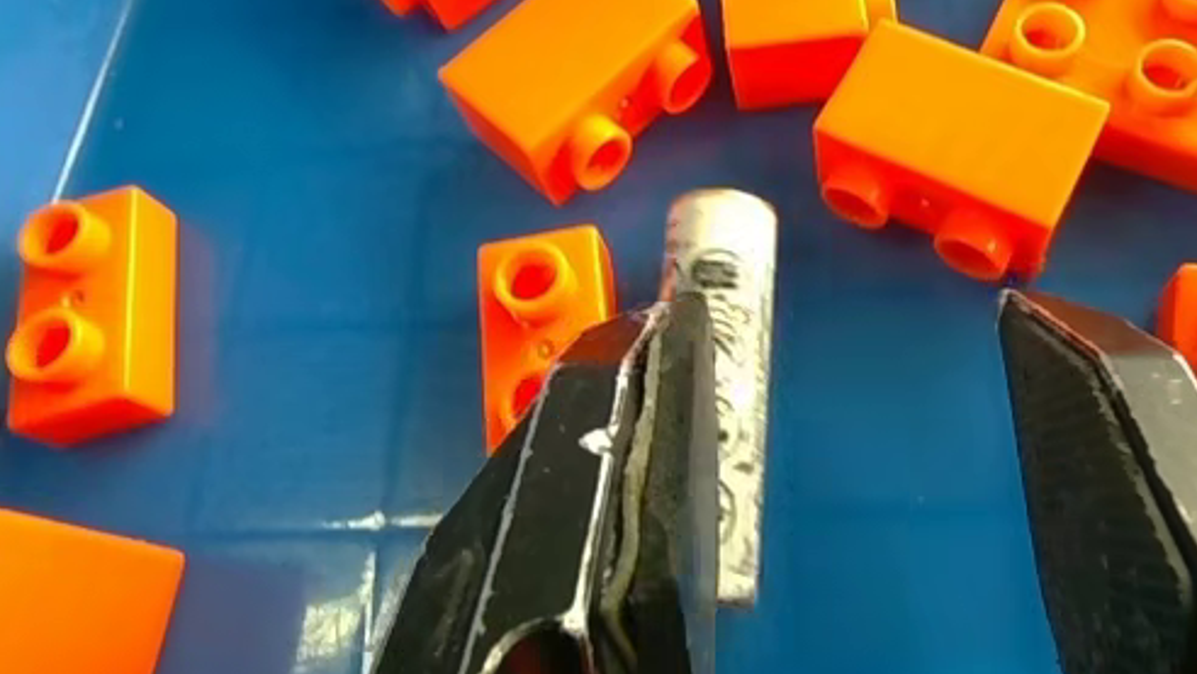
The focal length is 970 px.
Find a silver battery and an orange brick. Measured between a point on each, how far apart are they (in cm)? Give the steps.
Silver battery: pixel (718, 254), depth ~ 10.7 cm
Orange brick: pixel (940, 139), depth ~ 11.5 cm
Difference across the image ~ 3.0 cm
Depth difference = 11.5 - 10.7 = 0.8 cm
Distance = sqrt(difference across the image**2 + depth difference**2) = sqrt(3.0**2 + 0.8**2) = 3.1 cm
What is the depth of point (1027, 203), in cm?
11.0
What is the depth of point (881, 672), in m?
0.10
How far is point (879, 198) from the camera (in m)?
0.12
